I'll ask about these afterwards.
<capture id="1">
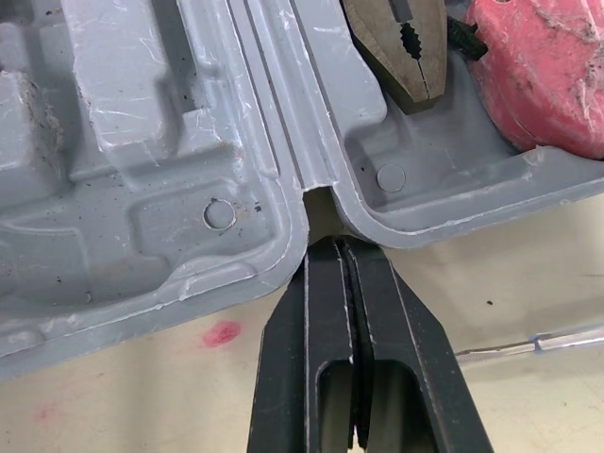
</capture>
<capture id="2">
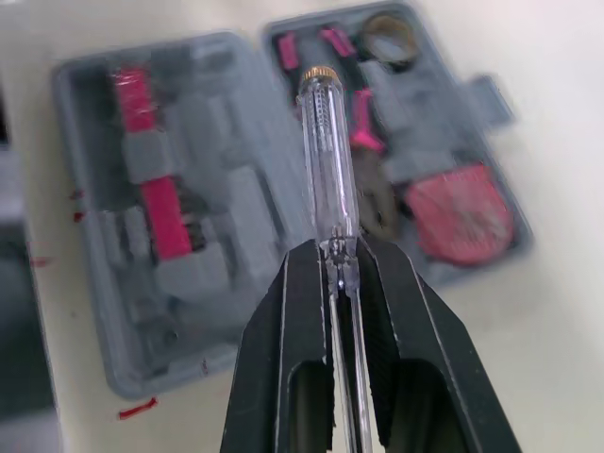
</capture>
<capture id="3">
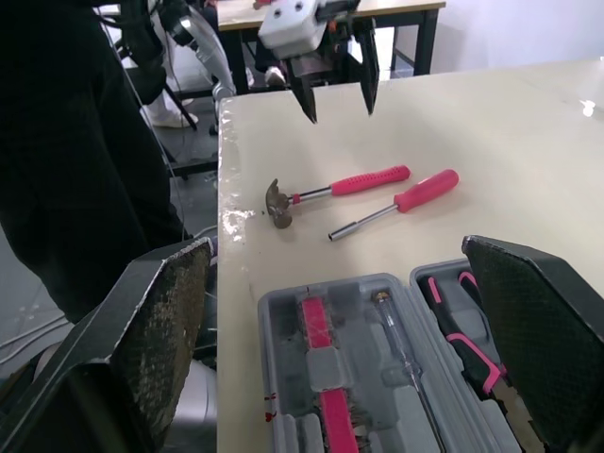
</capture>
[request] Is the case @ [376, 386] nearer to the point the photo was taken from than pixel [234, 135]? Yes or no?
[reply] yes
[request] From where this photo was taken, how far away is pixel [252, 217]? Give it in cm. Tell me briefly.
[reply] I'd say 41 cm.
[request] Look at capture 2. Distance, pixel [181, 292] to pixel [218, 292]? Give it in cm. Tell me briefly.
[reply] It's about 2 cm.
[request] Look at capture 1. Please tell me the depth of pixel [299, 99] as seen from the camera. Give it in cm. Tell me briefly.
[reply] Around 9 cm.
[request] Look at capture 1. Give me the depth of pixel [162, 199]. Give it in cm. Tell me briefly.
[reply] I'd estimate 9 cm.
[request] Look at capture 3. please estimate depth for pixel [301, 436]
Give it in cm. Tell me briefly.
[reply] Looks like 22 cm.
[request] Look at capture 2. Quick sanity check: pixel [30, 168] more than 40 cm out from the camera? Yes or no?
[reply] no
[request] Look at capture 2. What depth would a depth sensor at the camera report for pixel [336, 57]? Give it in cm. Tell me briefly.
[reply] 24 cm or so.
